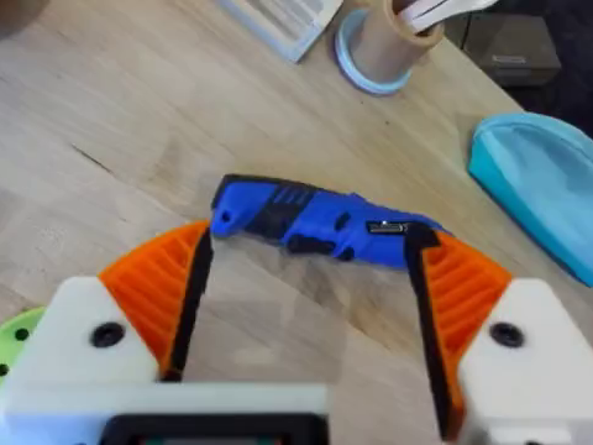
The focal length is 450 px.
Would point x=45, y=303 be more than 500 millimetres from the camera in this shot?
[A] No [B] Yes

A

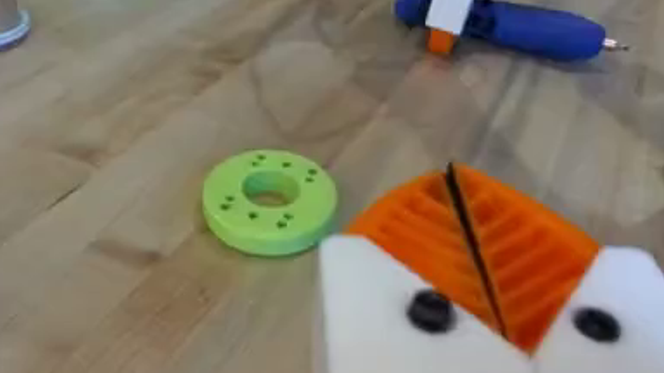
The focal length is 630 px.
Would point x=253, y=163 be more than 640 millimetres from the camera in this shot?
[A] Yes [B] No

B

